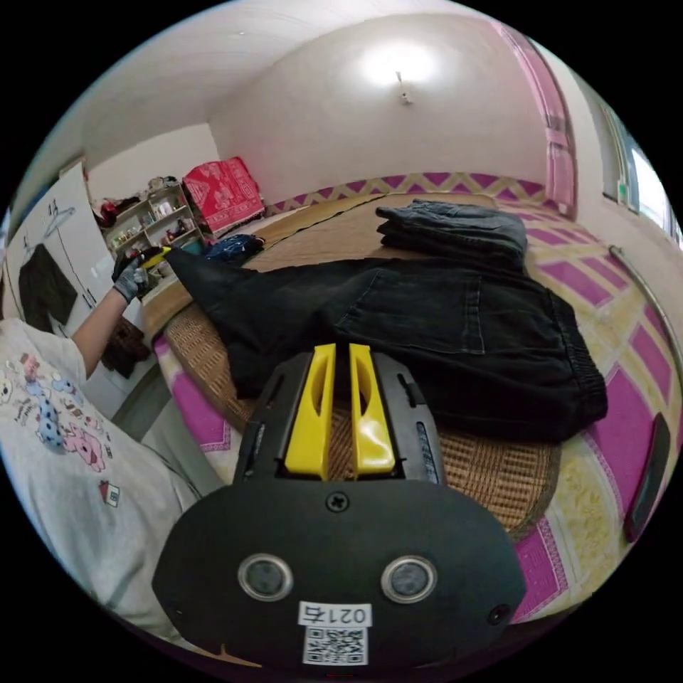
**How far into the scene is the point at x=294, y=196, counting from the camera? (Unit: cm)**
Somewhere near 245.7 centimetres.

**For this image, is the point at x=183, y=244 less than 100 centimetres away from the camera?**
no

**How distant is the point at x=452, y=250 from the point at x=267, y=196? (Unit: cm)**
359.1 centimetres

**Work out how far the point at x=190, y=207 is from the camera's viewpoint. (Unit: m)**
The point at x=190, y=207 sits about 2.086 metres away.

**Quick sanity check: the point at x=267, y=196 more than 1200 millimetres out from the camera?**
yes

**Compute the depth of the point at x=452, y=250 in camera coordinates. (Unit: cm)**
Approximately 38.8 centimetres.

